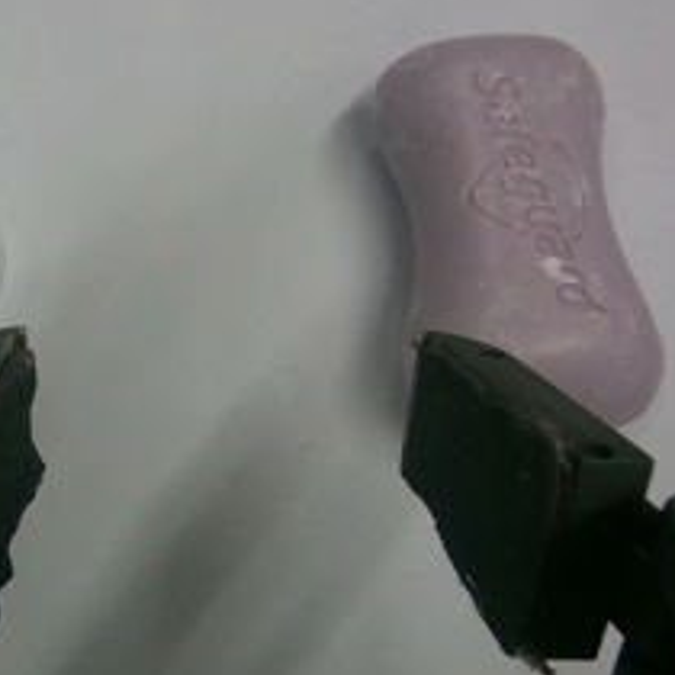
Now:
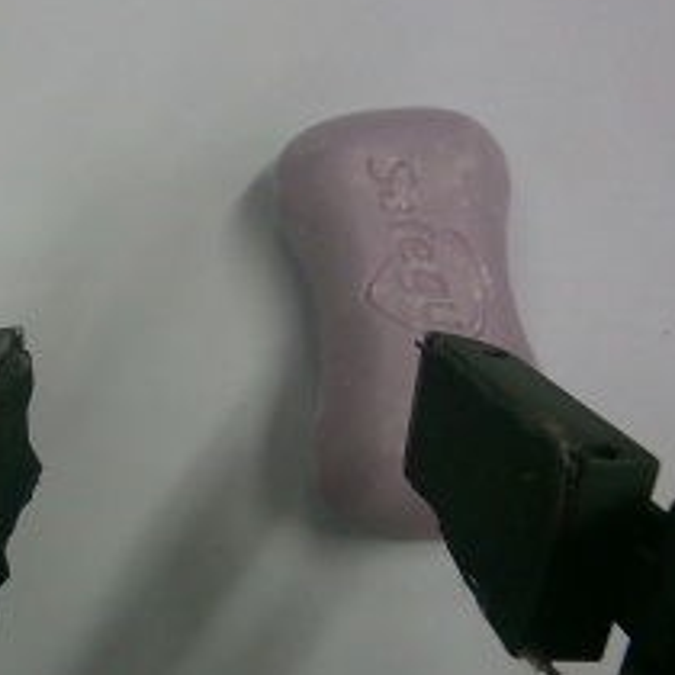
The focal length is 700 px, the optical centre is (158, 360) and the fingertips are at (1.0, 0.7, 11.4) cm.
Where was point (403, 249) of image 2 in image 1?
[506, 156]
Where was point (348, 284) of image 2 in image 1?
[451, 186]
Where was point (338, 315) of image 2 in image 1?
[438, 217]
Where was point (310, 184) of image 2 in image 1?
[413, 98]
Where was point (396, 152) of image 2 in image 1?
[501, 68]
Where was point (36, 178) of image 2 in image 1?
[136, 99]
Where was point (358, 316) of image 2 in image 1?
[460, 216]
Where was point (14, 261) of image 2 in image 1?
[111, 176]
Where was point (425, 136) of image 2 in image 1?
[530, 56]
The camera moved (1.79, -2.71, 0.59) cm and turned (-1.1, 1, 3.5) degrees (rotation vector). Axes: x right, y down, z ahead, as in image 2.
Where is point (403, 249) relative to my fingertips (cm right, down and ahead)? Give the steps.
In image 1: (506, 156)
Lens distortion: small
Corrected for the turn = (506, 156) rotated by (1.1, -1, -3.5) degrees = (480, 123)
Parallax in y = 123 - 249 = -126 px
Pixels from centre = 123 - 360 = -237 px
Depth = (focal length × move down - pixels from centre × move ahead) / parallax = (700 × (-2.71) - (-237) × 0.59) / (-126) = (-1897 - (-139.83)) / (-126) = -1757.17 / (-126) = 13.9 cm
Right of the camera = (x - centre x) × depth / focal length = (403 - 158) × 13.9 / 700 = 4.9 cm
Down from the camera = (y - centre y) × depth / focal length = (249 - 360) × 13.9 / 700 = -2.2 cm
Offset = (right, down, depth) - fingertips = (4.9, -2.2, 13.9) - (1.0, 0.7, 11.4) = (3.9, -2.9, 2.5) cm
Would the fingertips close on that exact spot? no
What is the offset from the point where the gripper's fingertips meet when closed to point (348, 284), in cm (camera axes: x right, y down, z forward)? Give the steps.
In image 1: (451, 186)
Lens distortion: small
Corrected for the turn = (451, 186) rotated by (1.1, -1, -3.5) degrees = (427, 156)
Parallax in y = 156 - 284 = -128 px
Pixels from centre = 156 - 360 = -204 px
Depth = (focal length × move down - pixels from centre × move ahead) / parallax = (700 × (-2.71) - (-204) × 0.59) / (-128) = (-1897 - (-120.36)) / (-128) = -1776.64 / (-128) = 13.9 cm
Right of the camera = (x - centre x) × depth / focal length = (348 - 158) × 13.9 / 700 = 3.8 cm
Down from the camera = (y - centre y) × depth / focal length = (284 - 360) × 13.9 / 700 = -1.5 cm
Offset = (right, down, depth) - fingertips = (3.8, -1.5, 13.9) - (1.0, 0.7, 11.4) = (2.8, -2.2, 2.5) cm
Would the fingertips close on that exact spot? no
